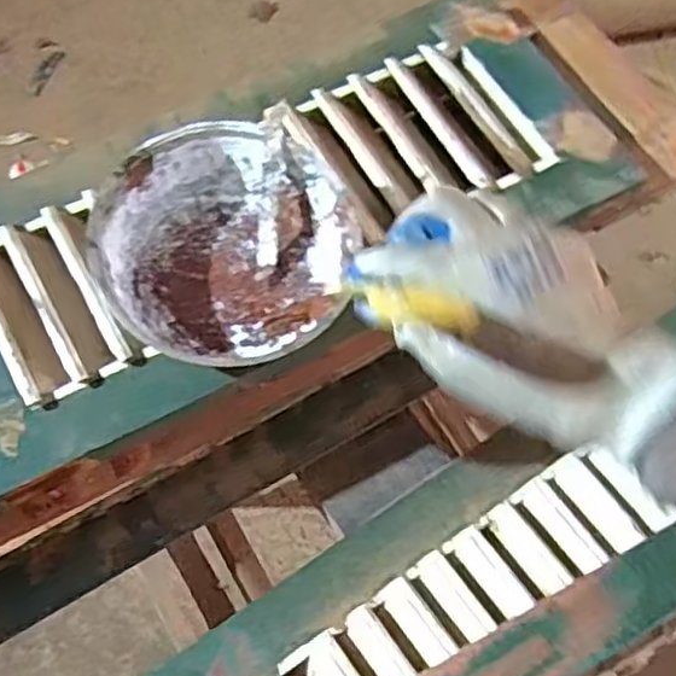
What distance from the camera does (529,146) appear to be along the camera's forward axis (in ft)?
2.666

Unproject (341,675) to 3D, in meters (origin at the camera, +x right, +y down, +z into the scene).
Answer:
(0.003, 0.280, 0.640)

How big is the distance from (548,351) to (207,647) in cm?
42.4

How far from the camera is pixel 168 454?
2.183 ft

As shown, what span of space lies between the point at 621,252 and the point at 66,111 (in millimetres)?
1225

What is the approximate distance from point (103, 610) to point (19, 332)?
2.665 ft

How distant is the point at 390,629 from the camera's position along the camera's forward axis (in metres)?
0.666

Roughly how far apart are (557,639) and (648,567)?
0.062 metres

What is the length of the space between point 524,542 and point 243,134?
43.0 centimetres

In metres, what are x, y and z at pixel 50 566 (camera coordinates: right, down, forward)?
(-0.251, 0.199, 0.656)

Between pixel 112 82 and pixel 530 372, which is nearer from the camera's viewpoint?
pixel 530 372

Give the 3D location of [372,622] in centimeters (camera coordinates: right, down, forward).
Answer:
(3.0, 24.4, 66.9)

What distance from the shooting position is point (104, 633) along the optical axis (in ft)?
4.236

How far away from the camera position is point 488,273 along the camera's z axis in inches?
14.58

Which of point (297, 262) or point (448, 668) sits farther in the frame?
point (297, 262)

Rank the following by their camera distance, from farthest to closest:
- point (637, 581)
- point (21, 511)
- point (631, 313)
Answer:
point (631, 313), point (21, 511), point (637, 581)

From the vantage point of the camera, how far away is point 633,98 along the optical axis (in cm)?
87.3

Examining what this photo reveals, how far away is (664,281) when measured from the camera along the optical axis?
5.779ft

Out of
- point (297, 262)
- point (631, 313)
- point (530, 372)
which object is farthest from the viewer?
point (631, 313)

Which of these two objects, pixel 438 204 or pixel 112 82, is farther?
pixel 112 82

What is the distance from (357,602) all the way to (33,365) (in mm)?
344

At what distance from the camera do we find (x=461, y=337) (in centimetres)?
38.1

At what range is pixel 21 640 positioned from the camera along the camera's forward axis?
1.237 meters
